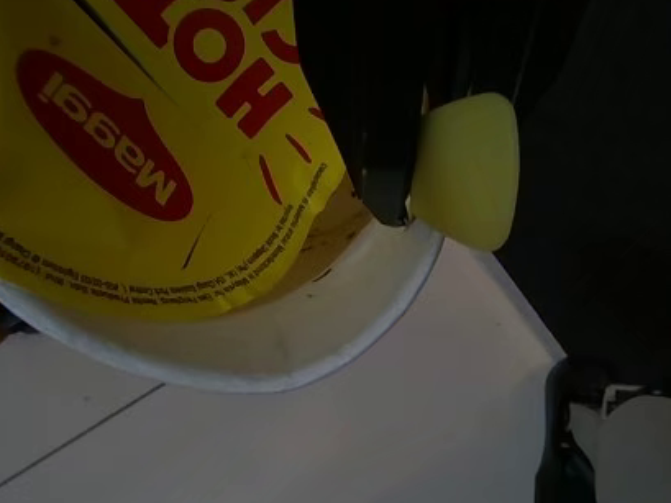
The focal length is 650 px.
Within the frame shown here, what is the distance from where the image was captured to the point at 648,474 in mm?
290

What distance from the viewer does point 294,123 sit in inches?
5.18

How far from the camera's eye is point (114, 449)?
2.014 feet

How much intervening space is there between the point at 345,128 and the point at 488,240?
2.4 centimetres

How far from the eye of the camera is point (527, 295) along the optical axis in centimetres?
61.3

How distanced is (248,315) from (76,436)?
1.877ft

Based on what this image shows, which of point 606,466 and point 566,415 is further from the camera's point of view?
point 566,415

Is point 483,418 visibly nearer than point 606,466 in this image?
No

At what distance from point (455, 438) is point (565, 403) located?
0.333ft

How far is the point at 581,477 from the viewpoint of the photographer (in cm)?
51.3

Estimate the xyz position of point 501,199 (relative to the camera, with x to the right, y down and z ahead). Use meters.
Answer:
(0.021, -0.007, 0.082)

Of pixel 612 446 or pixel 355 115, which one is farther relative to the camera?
pixel 612 446

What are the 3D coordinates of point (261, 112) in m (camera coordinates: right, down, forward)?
(-0.014, -0.027, 0.129)

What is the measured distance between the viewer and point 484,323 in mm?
608

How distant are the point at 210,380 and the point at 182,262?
2.4 cm

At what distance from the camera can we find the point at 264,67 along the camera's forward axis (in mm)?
127

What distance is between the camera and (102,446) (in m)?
0.617
